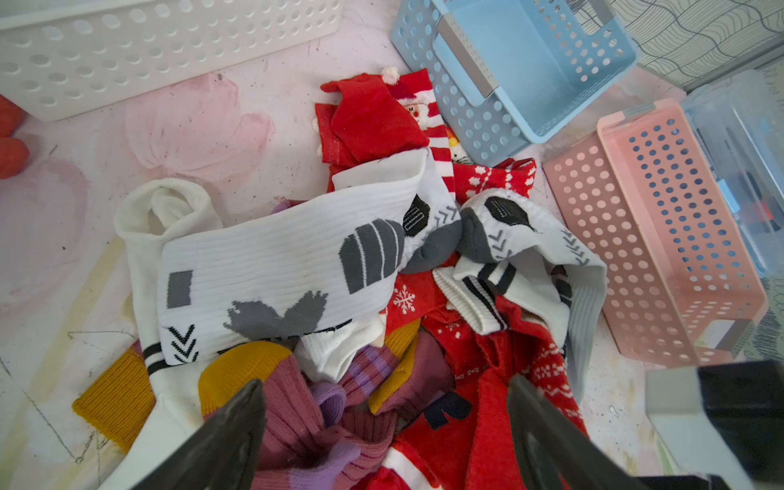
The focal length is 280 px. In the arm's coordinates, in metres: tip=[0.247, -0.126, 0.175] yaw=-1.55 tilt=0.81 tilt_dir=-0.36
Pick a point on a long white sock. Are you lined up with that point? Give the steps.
Long white sock: at (276, 262)
Spot straight below the gripper: (330, 355)
Error right in the image ≈ -0.041 m
Error up in the image ≈ 0.058 m
Image right, in the arm's axes = (cos(yaw), sin(yaw)) = (cos(-1.55), sin(-1.55)) = (0.021, -1.000)
Image up, in the arm's axes = (-sin(yaw), cos(yaw)) = (1.000, 0.021)
Move = error right × image right + error up × image up = -0.041 × (0.021, -1.000) + 0.058 × (1.000, 0.021) = (0.057, 0.042) m
Goal = tip + move = (0.247, -0.126) + (0.057, 0.042) = (0.304, -0.084) m
Distance to move = √(0.057² + 0.042²) = 0.071 m
Lined up (within 0.02 m)? 0.071 ≥ 0.02, so no
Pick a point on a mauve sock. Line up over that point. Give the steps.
Mauve sock: at (292, 407)
Spot straight below the gripper: (330, 355)
Error right in the image ≈ -0.025 m
Error up in the image ≈ -0.021 m
Image right, in the arm's axes = (cos(yaw), sin(yaw)) = (cos(-1.55), sin(-1.55)) = (0.021, -1.000)
Image up, in the arm's axes = (-sin(yaw), cos(yaw)) = (1.000, 0.021)
Move = error right × image right + error up × image up = -0.025 × (0.021, -1.000) + (-0.021) × (1.000, 0.021) = (-0.022, 0.025) m
Goal = tip + move = (0.247, -0.126) + (-0.022, 0.025) = (0.225, -0.101) m
Distance to move = √((-0.022)² + 0.025²) = 0.033 m
Lined up before the move (within 0.02 m)? 0.033 ≥ 0.02, so no
